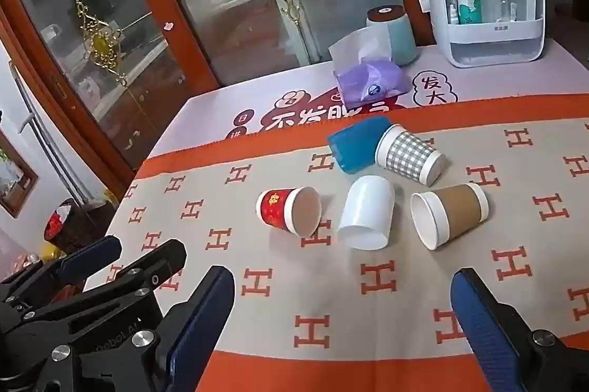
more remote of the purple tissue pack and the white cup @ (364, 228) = purple tissue pack
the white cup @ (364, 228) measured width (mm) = 63
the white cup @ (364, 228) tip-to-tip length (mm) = 105
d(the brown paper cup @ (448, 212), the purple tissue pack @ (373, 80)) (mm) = 369
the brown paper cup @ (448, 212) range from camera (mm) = 373
